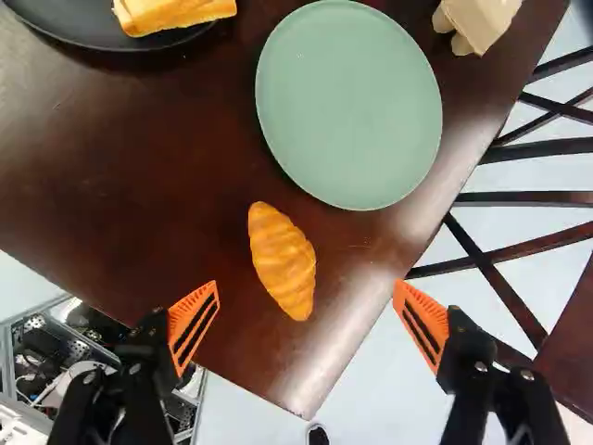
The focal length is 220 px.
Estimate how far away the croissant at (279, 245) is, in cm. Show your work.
True size ~ 13.9 cm
Opposite edges: (265, 203), (304, 320)
Apparent size = sqrt((304 - 265)**2 + (320 - 203)**2) = 123 px
Distance from the camera = focal length * true size / apparent size = 220 * 13.9 / 123 = 24.9 cm
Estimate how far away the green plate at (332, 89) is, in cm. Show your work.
True size ~ 25.1 cm
Opposite edges: (274, 30), (421, 178)
Apparent size = sqrt((421 - 274)**2 + (178 - 30)**2) = 209 px
Distance from the camera = focal length * true size / apparent size = 220 * 25.1 / 209 = 26.4 cm
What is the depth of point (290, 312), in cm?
24.9
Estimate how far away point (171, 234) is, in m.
0.236
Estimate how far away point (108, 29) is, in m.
0.205
